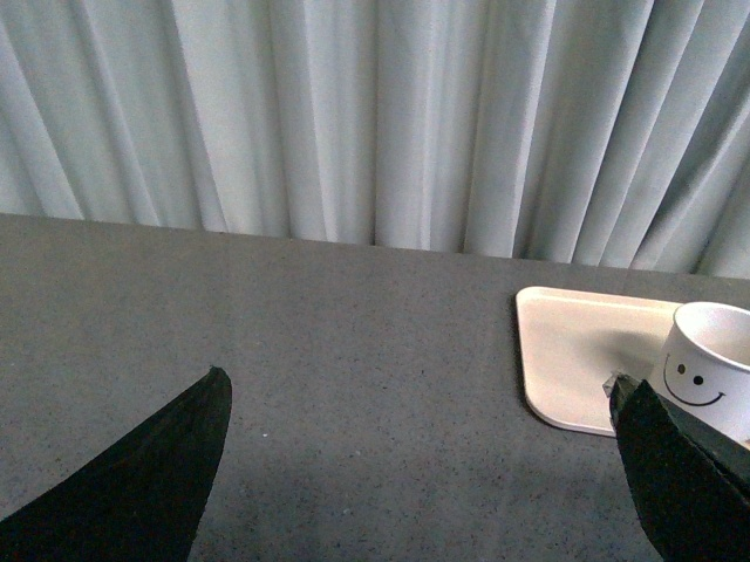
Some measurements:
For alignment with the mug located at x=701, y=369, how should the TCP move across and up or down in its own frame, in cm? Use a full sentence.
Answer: To line the gripper up with the mug located at x=701, y=369 in its own frame, it should move 24.6 centimeters right and 16.5 centimeters down.
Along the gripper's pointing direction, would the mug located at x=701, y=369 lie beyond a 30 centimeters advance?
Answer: No.
